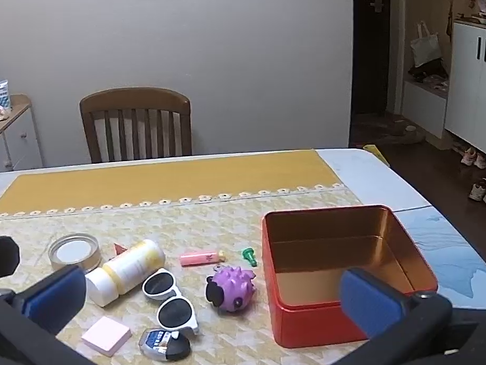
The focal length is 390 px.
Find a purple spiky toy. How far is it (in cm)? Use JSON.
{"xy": [230, 288], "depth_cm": 42.7}
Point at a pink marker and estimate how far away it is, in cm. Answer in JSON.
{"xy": [203, 256], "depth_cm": 52.5}
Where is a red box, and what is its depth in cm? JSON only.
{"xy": [306, 247], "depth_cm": 53.7}
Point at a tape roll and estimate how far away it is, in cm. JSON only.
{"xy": [75, 250], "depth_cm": 53.8}
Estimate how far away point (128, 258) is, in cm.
47.9
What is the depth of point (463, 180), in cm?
219.5
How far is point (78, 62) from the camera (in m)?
1.364
